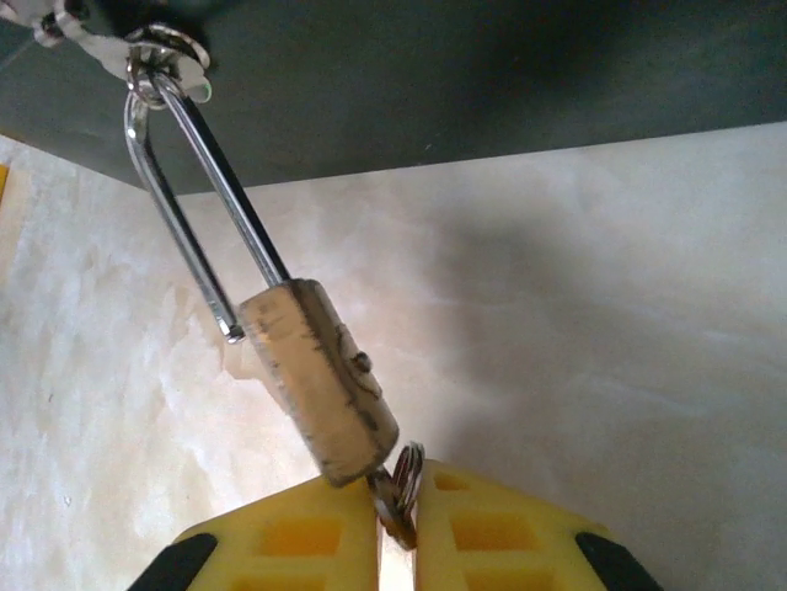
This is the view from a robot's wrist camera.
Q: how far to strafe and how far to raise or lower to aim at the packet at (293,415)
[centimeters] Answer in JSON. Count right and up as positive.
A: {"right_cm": null, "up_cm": null}
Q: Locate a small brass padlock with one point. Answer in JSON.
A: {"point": [321, 383]}
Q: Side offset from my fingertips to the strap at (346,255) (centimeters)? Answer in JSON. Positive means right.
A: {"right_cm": null}
